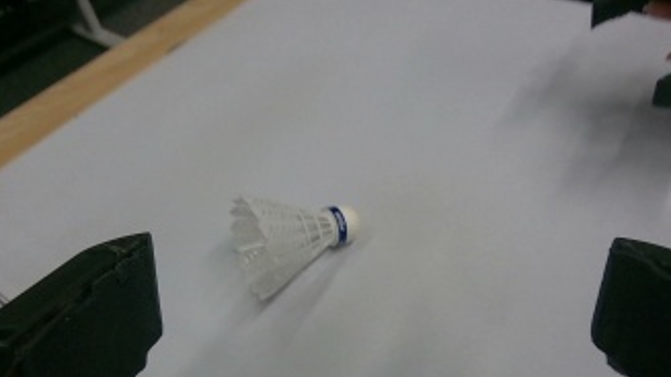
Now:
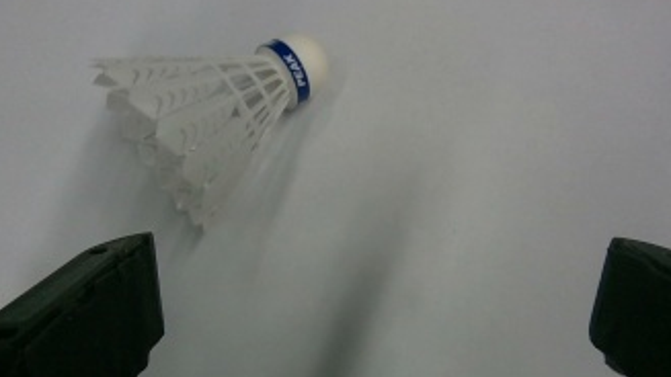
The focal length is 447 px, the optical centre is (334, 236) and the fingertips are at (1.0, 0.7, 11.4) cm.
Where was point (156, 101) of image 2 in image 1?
[262, 211]
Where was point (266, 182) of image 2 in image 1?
[311, 286]
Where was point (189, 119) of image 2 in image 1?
[276, 223]
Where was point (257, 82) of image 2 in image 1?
[319, 229]
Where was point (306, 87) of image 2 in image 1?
[345, 232]
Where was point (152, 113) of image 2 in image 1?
[258, 215]
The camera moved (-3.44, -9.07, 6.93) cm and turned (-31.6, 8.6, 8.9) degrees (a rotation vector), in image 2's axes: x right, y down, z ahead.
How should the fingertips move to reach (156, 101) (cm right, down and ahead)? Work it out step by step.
Match in image 1: (262, 211)
Lens distortion: small
Corrected for the turn = (262, 211) rotated by (31.6, -8.6, -8.9) degrees = (139, -59)
Parallax in y = -59 - 101 = -160 px
Pixels from centre = -59 - 236 = -295 px
Depth = (focal length · move down - pixels from centre · move ahead) / parallax = (447 · (-9.07) - (-295) · 6.93) / (-160) = (-4054.29 - (-2044.35)) / (-160) = -2009.94 / (-160) = 12.6 cm
Right of the camera = (x - centre x) · depth / focal length = (156 - 334) · 12.6 / 447 = -5.0 cm
Down from the camera = (y - centre y) · depth / focal length = (101 - 236) · 12.6 / 447 = -3.8 cm
Offset = (right, down, depth) - fingertips = (-5.0, -3.8, 12.6) - (1.0, 0.7, 11.4) = (-6.0, -4.5, 1.2) cm
Is that point where the fingertips would close? no
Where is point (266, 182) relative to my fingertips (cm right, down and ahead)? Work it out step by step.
Match in image 1: (311, 286)
Lens distortion: small
Corrected for the turn = (311, 286) rotated by (31.6, -8.6, -8.9) degrees = (223, 34)
Parallax in y = 34 - 182 = -148 px
Pixels from centre = 34 - 236 = -202 px
Depth = (focal length · move down - pixels from centre · move ahead) / parallax = (447 · (-9.07) - (-202) · 6.93) / (-148) = (-4054.29 - (-1399.86)) / (-148) = -2654.43 / (-148) = 17.9 cm
Right of the camera = (x - centre x) · depth / focal length = (266 - 334) · 17.9 / 447 = -2.7 cm
Down from the camera = (y - centre y) · depth / focal length = (182 - 236) · 17.9 / 447 = -2.2 cm
Offset = (right, down, depth) - fingertips = (-2.7, -2.2, 17.9) - (1.0, 0.7, 11.4) = (-3.7, -2.9, 6.5) cm
Is that point where the fingertips would close? no
